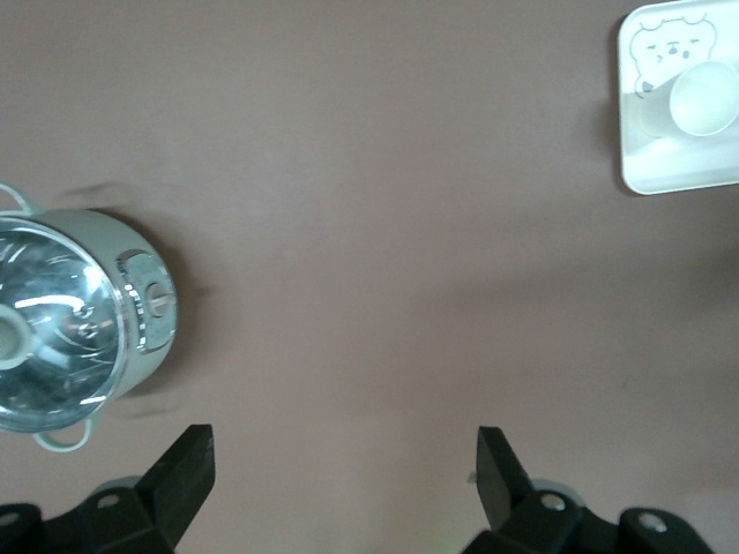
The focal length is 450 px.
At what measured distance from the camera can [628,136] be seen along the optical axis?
0.558 metres

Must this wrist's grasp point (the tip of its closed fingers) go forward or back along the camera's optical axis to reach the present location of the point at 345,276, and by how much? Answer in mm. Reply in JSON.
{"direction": "forward", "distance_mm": 435}

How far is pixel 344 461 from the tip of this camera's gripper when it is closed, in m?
0.522

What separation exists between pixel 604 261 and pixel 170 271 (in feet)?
1.906

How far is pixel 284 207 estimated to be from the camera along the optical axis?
1.920 feet

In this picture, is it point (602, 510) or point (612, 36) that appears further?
point (602, 510)

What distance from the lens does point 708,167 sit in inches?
22.14

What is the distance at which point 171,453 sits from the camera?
0.425 ft

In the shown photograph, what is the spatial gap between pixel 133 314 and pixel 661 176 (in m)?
0.656

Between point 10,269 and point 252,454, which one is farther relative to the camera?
point 252,454

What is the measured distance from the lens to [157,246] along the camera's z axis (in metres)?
0.597

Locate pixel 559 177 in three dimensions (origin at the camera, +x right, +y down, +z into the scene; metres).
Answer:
(0.239, -0.135, 0.572)

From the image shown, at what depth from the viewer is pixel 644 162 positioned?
0.562 m

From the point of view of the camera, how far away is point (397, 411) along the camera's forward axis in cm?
63.2

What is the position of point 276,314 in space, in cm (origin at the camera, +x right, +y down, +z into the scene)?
(-13.2, 4.4, 61.0)

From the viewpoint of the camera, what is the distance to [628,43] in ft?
1.773

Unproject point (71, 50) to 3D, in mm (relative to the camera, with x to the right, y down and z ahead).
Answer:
(-378, -290, 555)

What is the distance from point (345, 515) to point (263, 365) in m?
0.260

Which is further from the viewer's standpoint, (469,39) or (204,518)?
(204,518)

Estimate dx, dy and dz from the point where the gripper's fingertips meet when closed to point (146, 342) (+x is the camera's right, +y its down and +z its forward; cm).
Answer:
(-25.0, 0.7, 34.6)

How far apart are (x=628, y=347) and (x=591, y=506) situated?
24.5cm

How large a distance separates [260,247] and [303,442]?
285 mm

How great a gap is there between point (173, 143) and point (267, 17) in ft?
0.642

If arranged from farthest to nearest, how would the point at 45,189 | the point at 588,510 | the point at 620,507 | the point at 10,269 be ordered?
the point at 620,507 > the point at 45,189 > the point at 10,269 > the point at 588,510

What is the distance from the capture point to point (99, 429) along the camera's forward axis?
645 mm

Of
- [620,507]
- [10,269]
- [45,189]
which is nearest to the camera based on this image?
[10,269]

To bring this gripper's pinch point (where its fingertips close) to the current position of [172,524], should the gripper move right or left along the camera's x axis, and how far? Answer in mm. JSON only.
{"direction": "left", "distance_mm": 46}
